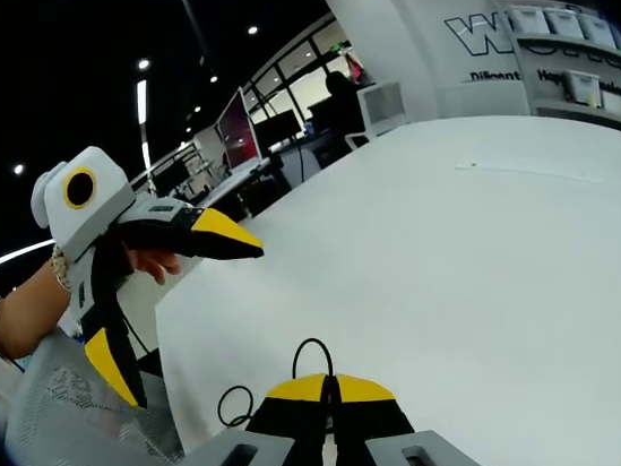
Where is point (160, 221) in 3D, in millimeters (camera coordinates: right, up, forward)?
(-108, 11, 148)

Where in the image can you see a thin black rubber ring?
(311, 355)

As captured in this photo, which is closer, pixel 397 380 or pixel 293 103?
pixel 397 380

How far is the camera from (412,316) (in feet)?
0.579

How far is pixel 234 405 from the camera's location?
0.169m

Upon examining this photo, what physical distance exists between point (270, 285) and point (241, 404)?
0.544ft

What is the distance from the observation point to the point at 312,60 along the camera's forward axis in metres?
2.897

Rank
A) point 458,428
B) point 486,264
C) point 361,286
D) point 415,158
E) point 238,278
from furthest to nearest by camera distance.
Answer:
1. point 415,158
2. point 238,278
3. point 361,286
4. point 486,264
5. point 458,428

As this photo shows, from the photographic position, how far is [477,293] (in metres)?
0.160

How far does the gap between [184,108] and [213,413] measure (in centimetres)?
456.0

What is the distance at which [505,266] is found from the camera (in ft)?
0.537

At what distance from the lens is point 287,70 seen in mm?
3249

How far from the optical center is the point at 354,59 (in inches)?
75.82

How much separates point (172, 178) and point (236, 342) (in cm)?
329.5

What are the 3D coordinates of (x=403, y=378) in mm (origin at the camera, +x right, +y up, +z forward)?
(63, -101, 135)

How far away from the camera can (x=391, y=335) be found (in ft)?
0.560

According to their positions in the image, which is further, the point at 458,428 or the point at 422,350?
the point at 422,350

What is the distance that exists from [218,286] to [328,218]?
0.222 metres
